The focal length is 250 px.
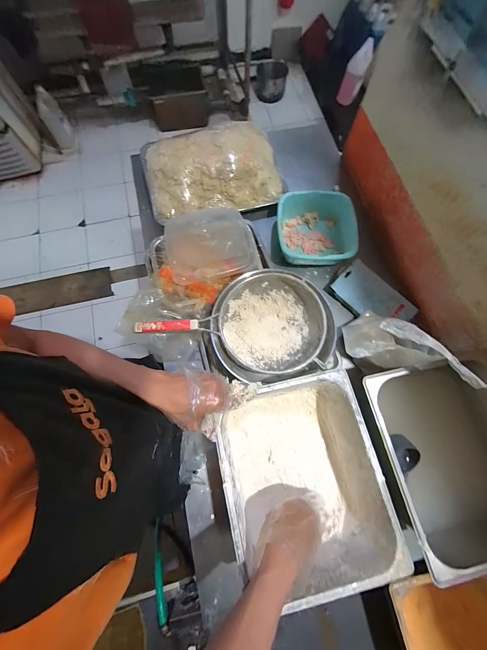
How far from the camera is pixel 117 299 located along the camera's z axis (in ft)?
5.33

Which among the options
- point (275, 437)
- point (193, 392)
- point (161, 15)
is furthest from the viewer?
point (161, 15)

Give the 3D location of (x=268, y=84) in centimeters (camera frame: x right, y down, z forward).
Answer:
(20.5, -199.7, 209.4)

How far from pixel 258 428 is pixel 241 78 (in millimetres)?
2657

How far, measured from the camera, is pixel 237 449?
1.677ft

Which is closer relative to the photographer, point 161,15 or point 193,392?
point 193,392

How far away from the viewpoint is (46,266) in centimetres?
183.5

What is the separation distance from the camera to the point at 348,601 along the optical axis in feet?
2.15

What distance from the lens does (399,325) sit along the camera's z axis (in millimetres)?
430

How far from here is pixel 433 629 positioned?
0.62 m

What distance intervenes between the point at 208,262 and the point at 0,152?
7.020 ft

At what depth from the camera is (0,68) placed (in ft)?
5.12

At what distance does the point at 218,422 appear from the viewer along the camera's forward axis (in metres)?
0.45

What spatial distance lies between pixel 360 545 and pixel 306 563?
137mm

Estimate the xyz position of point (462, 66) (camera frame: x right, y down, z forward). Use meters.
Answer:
(0.384, -0.453, 0.442)

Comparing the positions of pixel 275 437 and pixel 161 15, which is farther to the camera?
pixel 161 15

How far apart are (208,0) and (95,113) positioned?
109.7 cm

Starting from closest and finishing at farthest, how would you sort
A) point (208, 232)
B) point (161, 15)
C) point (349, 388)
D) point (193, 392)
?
point (193, 392)
point (349, 388)
point (208, 232)
point (161, 15)

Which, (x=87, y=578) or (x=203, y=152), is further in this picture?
(x=203, y=152)

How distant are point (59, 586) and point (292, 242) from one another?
73.7cm

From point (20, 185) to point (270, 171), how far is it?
228.0 cm

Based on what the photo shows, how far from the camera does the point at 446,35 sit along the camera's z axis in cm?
45.1

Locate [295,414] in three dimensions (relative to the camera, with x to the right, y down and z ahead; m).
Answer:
(0.118, 0.202, 0.571)
